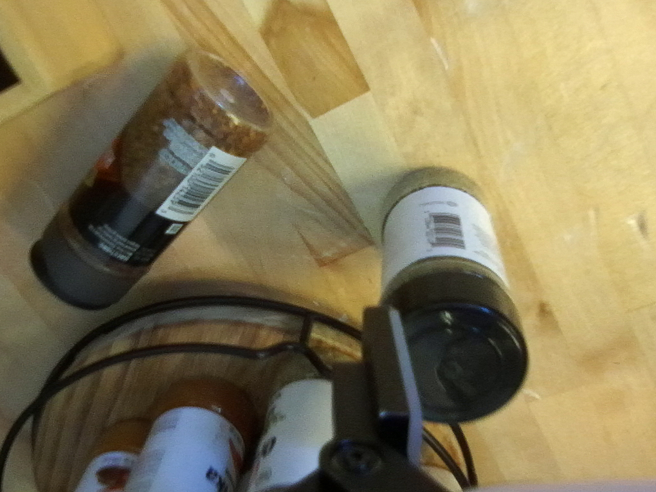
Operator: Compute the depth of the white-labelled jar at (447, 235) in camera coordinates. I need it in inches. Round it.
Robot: 9 in.
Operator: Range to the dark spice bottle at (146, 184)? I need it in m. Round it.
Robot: 0.25 m.
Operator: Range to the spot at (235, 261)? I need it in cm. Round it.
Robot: 31 cm.
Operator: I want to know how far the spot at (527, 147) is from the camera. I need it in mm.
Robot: 274 mm.
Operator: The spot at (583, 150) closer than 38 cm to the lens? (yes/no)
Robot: Yes.
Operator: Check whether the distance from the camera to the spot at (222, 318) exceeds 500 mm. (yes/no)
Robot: No.
